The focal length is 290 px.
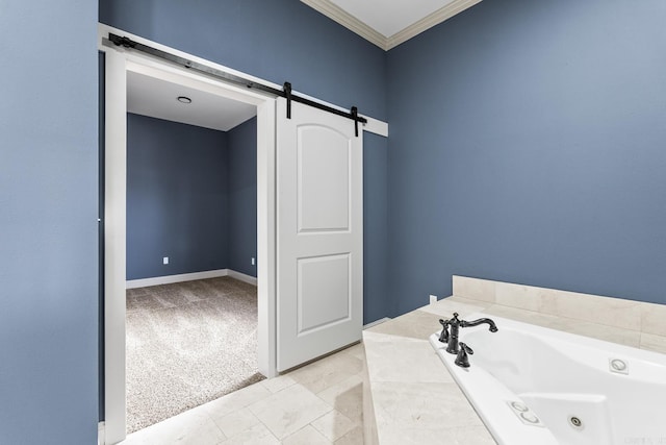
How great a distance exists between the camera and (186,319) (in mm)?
3279

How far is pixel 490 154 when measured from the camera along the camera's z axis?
7.18ft

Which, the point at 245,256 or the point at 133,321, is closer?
the point at 133,321

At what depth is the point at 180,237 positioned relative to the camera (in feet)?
16.8

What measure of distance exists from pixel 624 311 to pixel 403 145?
1967 mm

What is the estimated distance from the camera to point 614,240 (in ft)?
5.45

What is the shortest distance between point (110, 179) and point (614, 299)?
2812 millimetres

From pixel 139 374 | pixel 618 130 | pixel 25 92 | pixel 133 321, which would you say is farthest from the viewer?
pixel 133 321

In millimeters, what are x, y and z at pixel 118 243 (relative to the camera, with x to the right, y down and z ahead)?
(-1105, 107, 1486)

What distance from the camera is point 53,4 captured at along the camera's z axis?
110cm

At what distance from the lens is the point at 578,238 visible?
179cm

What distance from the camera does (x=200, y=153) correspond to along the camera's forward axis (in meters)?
5.32

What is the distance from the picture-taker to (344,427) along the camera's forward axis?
62.0 inches

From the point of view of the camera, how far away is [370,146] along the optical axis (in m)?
2.82

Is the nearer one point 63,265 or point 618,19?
point 63,265

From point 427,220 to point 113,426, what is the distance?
251 cm

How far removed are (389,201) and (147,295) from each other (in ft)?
12.3

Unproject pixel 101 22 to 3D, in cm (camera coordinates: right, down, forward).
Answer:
(-115, -99, 144)

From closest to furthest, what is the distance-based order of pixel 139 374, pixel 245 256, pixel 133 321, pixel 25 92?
pixel 25 92 → pixel 139 374 → pixel 133 321 → pixel 245 256

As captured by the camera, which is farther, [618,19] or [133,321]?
[133,321]

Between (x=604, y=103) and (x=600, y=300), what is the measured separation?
115 centimetres

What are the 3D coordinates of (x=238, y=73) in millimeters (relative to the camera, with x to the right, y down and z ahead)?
(-629, -993, 1929)

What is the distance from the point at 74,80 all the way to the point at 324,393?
2.08m
